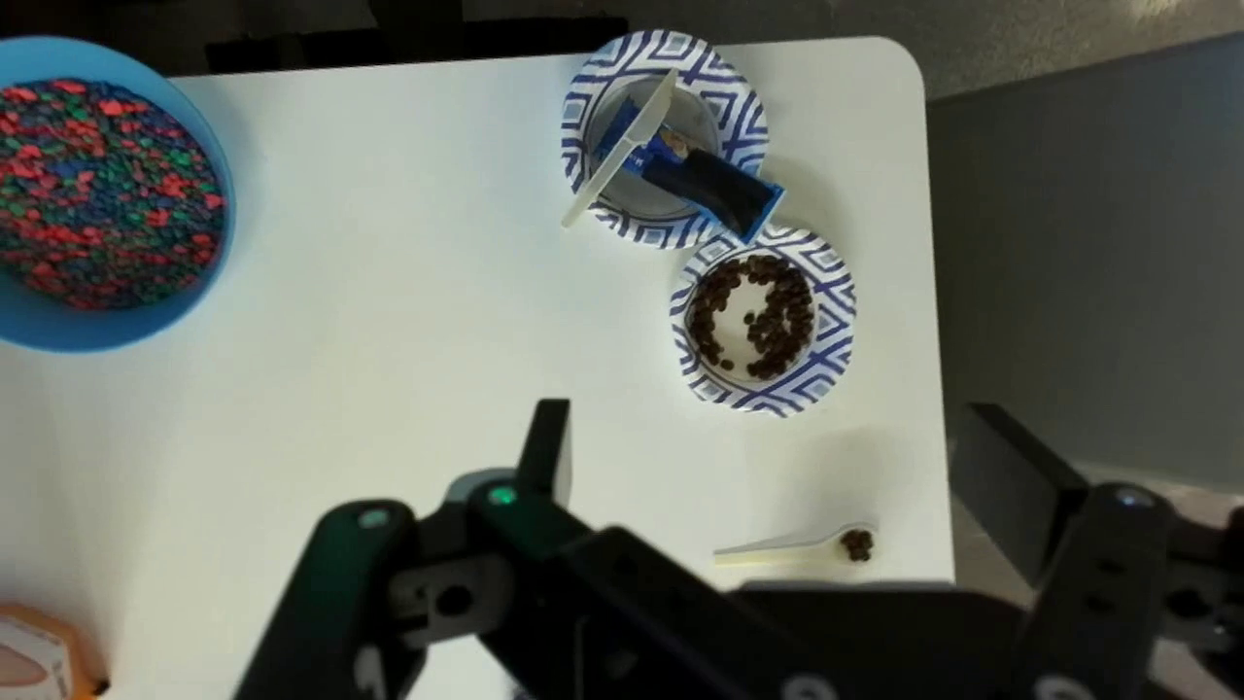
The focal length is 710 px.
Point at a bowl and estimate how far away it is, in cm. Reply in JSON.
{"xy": [107, 330], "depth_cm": 43.7}
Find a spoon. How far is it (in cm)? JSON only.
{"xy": [788, 554], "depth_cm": 57.7}
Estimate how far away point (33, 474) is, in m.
0.473
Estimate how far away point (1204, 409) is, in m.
0.636
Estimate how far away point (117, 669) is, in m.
0.495
